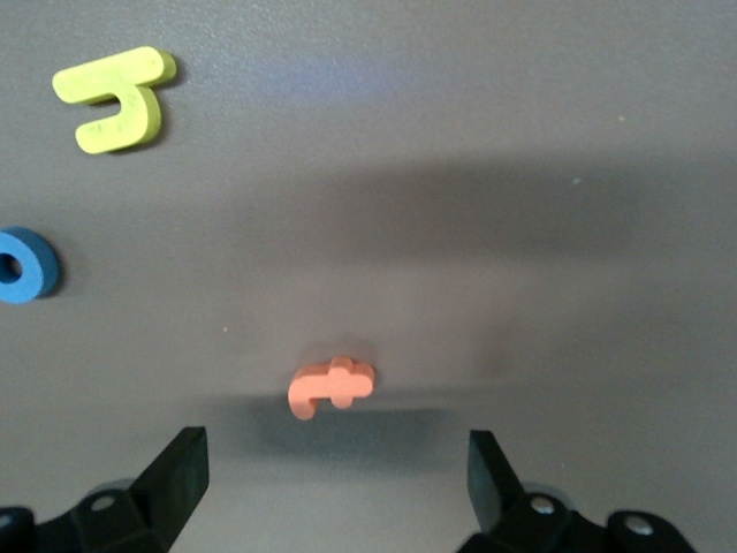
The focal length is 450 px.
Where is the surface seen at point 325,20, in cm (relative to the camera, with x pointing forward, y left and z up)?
(12.3, 1.3, 7.2)

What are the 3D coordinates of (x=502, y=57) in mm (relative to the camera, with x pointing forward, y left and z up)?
(123, -37, 62)

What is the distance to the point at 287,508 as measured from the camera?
7.13 inches

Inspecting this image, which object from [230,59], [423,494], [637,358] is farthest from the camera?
[423,494]

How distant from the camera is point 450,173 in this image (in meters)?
0.13

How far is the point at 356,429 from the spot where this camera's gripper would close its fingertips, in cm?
0.7

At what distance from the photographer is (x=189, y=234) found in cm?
14.6

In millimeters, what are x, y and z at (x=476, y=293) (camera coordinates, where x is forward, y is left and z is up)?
(146, -34, -5)

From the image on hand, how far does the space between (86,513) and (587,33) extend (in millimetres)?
174

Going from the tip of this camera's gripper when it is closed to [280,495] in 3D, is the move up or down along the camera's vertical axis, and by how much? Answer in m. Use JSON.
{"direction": "down", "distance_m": 0.028}

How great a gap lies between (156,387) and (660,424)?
184mm

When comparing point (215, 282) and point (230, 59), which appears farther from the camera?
point (215, 282)

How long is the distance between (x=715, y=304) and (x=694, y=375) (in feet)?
0.09

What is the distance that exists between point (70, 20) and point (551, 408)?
0.20m

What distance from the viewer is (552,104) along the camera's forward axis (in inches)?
4.97

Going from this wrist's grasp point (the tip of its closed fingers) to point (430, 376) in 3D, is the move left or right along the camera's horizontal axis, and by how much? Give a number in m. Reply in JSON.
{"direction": "right", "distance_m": 0.031}

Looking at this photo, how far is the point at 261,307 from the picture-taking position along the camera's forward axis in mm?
153

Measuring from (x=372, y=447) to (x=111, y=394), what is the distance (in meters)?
0.10

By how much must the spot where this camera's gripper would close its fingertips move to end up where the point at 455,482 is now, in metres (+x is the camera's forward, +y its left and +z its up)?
(0.007, -0.043, -0.019)

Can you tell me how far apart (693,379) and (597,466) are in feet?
0.15

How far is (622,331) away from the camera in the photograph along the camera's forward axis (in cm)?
14.7

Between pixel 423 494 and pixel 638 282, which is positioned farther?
pixel 423 494

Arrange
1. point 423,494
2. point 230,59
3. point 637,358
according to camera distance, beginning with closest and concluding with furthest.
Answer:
point 230,59 → point 637,358 → point 423,494

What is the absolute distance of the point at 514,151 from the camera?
0.13 m

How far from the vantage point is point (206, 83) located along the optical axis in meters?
0.13

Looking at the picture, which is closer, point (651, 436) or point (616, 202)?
point (616, 202)

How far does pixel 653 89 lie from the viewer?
4.85 inches
